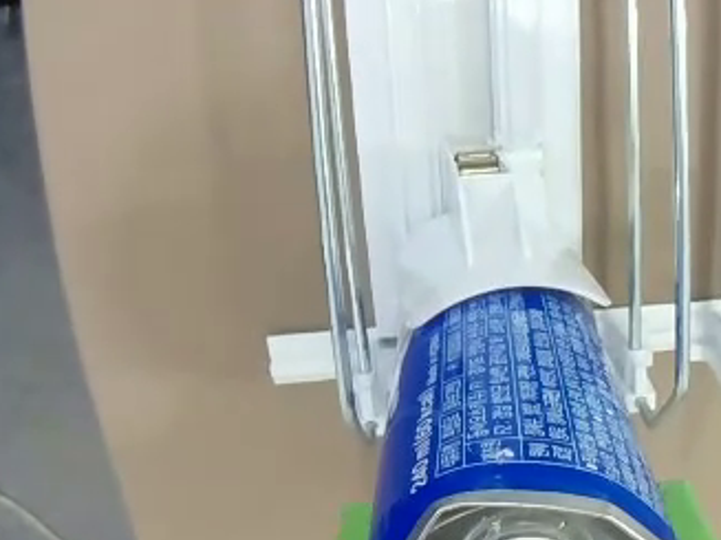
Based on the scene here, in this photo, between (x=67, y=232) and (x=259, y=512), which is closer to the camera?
(x=67, y=232)

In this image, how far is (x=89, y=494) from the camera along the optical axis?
4.556 ft

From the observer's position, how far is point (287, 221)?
0.243 metres

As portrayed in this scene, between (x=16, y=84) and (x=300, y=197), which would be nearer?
(x=300, y=197)

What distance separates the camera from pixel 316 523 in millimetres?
283

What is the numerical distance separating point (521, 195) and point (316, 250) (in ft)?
0.220

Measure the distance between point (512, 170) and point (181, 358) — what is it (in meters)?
0.125

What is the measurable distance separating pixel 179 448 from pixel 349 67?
14.4cm

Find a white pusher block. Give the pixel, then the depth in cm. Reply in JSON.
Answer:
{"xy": [492, 236], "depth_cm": 19.8}

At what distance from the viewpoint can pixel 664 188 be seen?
0.752ft

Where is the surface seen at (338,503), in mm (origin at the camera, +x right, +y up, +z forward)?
(-9, -83, 279)

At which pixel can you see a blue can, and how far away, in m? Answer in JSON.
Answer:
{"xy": [521, 459], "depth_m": 0.117}

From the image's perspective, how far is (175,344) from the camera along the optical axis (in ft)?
0.854

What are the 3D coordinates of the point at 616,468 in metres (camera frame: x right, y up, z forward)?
(0.039, -0.031, 0.117)

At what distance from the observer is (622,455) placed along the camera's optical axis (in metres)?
0.123

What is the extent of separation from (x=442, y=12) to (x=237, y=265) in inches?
3.90

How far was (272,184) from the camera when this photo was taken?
0.239 metres

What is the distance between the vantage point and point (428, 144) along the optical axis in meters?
0.225

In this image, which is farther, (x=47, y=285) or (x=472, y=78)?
(x=47, y=285)
